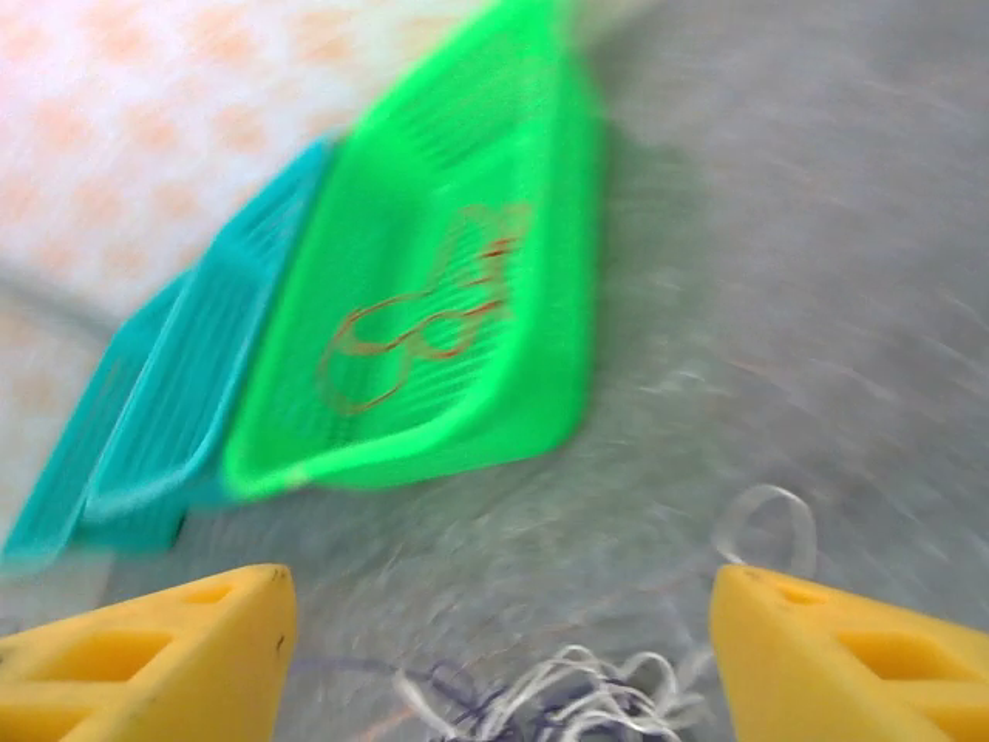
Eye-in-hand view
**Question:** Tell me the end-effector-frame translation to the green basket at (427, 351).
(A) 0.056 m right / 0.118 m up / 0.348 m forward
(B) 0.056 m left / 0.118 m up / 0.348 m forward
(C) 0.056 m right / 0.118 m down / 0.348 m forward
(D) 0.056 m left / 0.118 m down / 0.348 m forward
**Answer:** (D) 0.056 m left / 0.118 m down / 0.348 m forward

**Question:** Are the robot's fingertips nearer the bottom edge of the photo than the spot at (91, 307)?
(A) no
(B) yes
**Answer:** (B) yes

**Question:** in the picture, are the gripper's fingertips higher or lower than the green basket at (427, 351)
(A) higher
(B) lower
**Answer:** (B) lower

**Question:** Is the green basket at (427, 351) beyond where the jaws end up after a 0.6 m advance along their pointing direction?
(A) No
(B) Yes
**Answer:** (A) No

